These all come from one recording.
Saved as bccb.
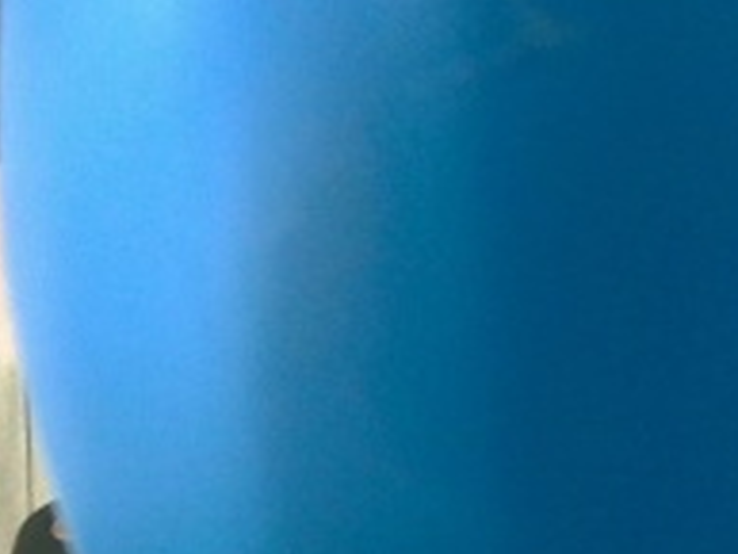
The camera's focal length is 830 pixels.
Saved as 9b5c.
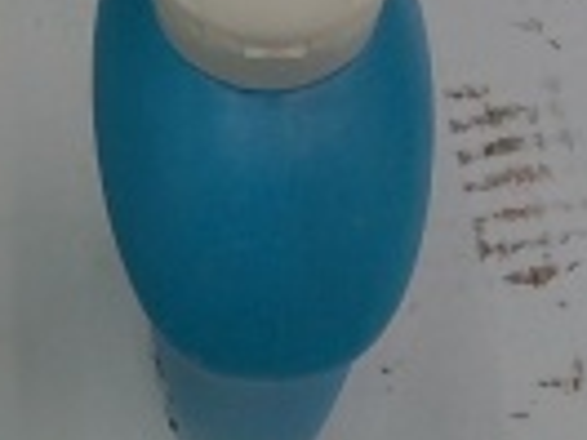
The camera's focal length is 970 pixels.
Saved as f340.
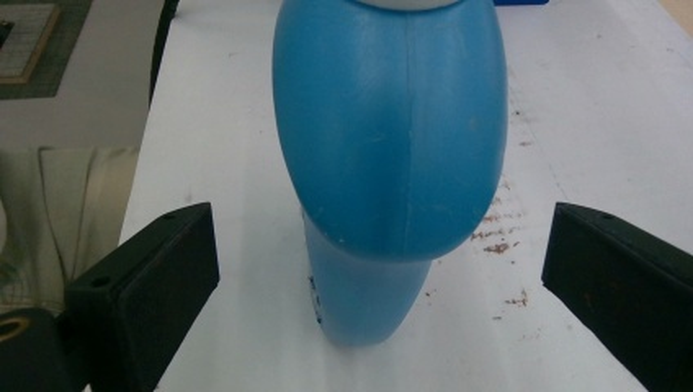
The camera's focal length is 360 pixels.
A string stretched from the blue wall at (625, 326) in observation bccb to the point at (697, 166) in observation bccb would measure 9 mm.
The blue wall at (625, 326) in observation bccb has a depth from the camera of 41 mm.
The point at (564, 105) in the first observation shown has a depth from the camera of 40 mm.
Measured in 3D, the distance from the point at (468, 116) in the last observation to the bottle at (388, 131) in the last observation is 15 mm.
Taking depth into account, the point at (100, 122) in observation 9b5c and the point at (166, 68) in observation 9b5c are 18 mm apart.
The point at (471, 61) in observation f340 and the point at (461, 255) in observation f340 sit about 179 mm from each other.
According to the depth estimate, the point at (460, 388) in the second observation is 297 mm from the camera.
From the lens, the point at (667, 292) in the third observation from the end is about 41 mm away.
